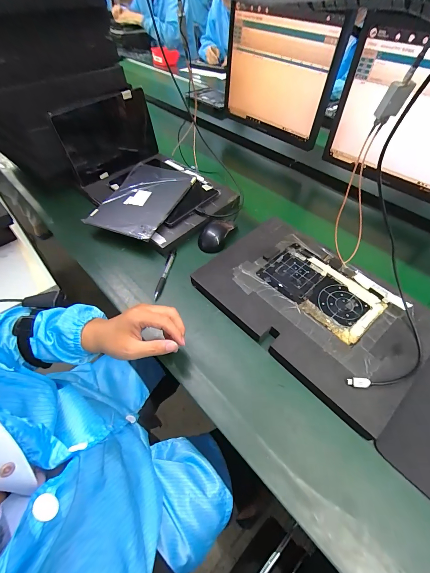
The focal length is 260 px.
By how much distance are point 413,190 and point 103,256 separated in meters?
0.765

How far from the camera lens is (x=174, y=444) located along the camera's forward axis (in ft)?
1.705

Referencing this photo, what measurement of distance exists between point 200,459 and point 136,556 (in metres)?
0.204

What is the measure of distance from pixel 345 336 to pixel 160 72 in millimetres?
1548

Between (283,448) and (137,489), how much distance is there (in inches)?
9.04

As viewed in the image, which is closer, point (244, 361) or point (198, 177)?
point (244, 361)

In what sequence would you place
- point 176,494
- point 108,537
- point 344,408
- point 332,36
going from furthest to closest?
point 332,36 → point 176,494 → point 344,408 → point 108,537

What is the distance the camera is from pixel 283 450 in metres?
0.367

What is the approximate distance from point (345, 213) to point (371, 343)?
45.0 centimetres

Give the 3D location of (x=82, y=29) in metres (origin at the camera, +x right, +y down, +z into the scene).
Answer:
(-0.273, -0.529, 0.542)

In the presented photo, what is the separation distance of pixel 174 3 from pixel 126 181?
1.639 metres

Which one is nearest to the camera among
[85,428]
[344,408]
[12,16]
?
[85,428]

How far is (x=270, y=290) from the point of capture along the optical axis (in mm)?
496

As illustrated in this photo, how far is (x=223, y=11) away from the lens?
134.4 centimetres

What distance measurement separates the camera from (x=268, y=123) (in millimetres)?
835

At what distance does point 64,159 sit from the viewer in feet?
1.983

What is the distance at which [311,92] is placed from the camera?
70.8 cm

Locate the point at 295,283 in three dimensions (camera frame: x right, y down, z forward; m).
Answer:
(0.154, -0.006, 0.504)

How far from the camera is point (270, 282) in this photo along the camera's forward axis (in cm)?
50.6

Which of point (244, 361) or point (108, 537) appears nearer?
point (108, 537)

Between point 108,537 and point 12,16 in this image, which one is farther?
point 12,16

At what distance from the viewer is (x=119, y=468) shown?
366 millimetres

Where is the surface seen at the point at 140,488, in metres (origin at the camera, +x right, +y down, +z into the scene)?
(-0.113, 0.308, 0.401)
